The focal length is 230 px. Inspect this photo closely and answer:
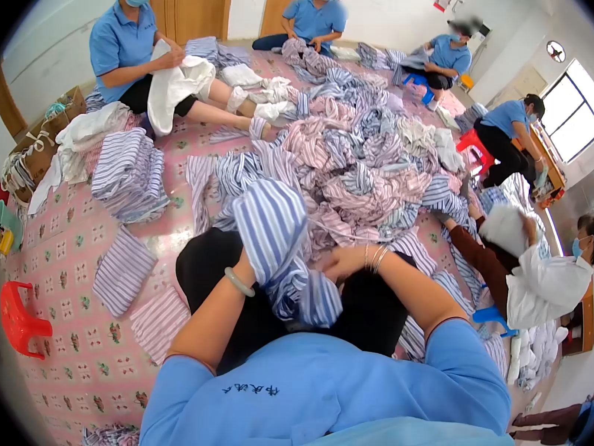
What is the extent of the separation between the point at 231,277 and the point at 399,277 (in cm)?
30.1

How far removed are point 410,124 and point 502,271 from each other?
92.9cm

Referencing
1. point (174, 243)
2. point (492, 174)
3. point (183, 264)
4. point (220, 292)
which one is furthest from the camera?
point (492, 174)

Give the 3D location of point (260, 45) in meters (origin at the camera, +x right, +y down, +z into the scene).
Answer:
(-0.332, -1.506, 1.485)

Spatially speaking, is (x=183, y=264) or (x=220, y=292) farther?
(x=183, y=264)

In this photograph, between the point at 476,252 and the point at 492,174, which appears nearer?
the point at 476,252

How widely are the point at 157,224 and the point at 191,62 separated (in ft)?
2.568

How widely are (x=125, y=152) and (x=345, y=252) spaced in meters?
0.819

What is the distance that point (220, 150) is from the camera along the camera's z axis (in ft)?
3.456

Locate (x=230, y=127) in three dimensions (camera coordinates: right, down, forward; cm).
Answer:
(-33.6, -47.8, 104.1)

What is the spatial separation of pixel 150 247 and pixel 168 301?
9.37 inches

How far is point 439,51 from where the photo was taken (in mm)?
1359

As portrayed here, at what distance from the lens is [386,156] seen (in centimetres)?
91.3

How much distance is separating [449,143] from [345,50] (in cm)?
144.3

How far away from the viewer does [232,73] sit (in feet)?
3.995

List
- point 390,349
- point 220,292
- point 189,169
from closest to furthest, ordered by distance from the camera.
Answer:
point 220,292, point 390,349, point 189,169

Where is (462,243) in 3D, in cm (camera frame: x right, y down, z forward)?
(87.5, 10.7, 97.1)

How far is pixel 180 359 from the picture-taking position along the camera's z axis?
269 millimetres

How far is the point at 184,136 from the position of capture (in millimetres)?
1030

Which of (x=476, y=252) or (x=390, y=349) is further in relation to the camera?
(x=476, y=252)

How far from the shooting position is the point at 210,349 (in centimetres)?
32.0

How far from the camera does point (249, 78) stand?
3.958 ft

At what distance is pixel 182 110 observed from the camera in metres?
0.892
